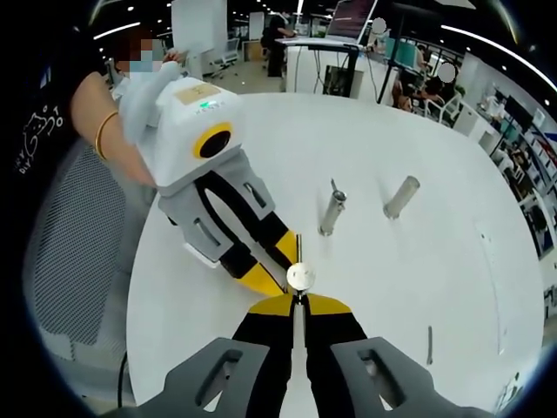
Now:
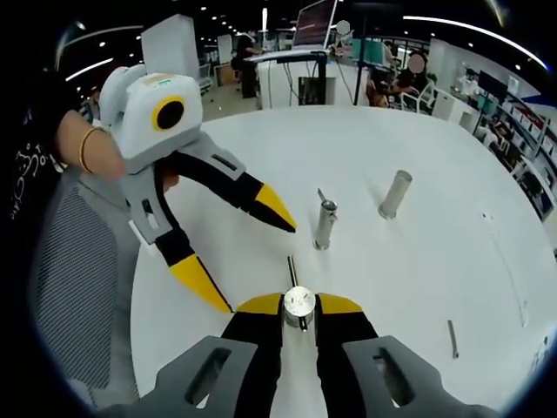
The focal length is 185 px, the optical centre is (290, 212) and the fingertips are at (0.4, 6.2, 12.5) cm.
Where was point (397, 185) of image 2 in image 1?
[405, 189]
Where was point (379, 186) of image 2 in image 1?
[388, 186]
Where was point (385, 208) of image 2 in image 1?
[389, 208]
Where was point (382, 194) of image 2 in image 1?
[389, 194]
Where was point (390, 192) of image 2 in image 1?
[397, 194]
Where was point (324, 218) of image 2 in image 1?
[332, 206]
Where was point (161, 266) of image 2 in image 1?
[170, 232]
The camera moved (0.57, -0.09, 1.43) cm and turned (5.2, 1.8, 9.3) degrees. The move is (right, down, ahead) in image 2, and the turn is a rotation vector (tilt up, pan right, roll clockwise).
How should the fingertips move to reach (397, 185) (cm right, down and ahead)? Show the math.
Same point in image 1: (405, 189)
Lens distortion: too large to triangulate
Depth by eye ≈ 18.0 cm
Right of the camera ≈ 11.9 cm
Down from the camera ≈ -3.0 cm
Offset = (right, down, depth) - fingertips = (11.9, -3.0, 18.0) - (0.4, 6.2, 12.5) = (11.5, -9.2, 5.5) cm
If I closed now, would that point be between the fingertips? no
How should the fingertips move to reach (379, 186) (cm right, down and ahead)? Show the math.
Same point in image 1: (388, 186)
Lens distortion: too large to triangulate
Depth by eye ≈ 25.3 cm
Right of the camera ≈ 13.3 cm
Down from the camera ≈ -3.8 cm
Offset = (right, down, depth) - fingertips = (13.3, -3.8, 25.3) - (0.4, 6.2, 12.5) = (12.9, -10.0, 12.8) cm
If I closed now, would that point be between the fingertips? no
